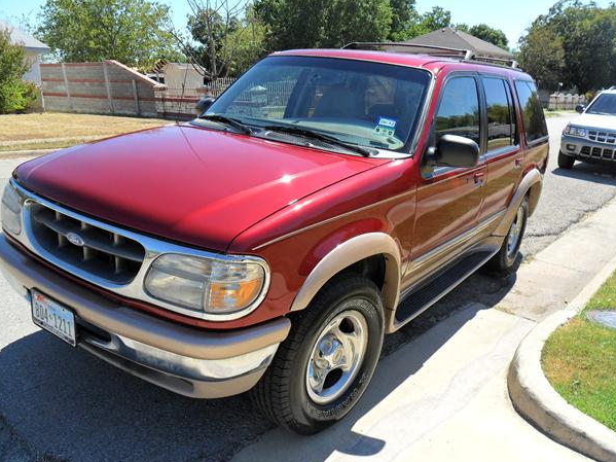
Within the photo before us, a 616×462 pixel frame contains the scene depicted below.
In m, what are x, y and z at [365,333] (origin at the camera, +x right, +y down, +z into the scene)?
(0.32, 0.58, 2.91)

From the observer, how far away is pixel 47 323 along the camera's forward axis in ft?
8.54

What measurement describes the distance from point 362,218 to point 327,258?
0.35 m

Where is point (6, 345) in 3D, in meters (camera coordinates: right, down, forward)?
(-2.02, 0.76, 3.48)

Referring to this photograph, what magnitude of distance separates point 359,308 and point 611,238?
5.67m

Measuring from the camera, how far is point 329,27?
39.7 m

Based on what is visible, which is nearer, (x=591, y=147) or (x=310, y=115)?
(x=310, y=115)

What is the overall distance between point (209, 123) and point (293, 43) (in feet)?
129

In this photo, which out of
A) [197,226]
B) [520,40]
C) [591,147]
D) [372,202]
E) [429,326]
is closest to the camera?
[197,226]

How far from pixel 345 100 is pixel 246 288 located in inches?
70.7

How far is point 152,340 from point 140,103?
21165mm

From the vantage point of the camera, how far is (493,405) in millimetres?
3139

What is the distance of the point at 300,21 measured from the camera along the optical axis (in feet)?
128

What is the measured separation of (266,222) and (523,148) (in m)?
3.47

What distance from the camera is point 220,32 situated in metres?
28.8

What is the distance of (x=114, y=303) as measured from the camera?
90.9 inches

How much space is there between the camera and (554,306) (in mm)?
4713

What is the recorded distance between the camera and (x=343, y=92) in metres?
3.49

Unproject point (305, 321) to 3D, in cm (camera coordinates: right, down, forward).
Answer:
(-1, 42, 240)

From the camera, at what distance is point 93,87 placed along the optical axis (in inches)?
909

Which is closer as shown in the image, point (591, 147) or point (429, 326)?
point (429, 326)

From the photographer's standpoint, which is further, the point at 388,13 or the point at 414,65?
the point at 388,13

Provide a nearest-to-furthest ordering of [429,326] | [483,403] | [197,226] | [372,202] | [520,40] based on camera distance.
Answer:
[197,226] → [372,202] → [483,403] → [429,326] → [520,40]
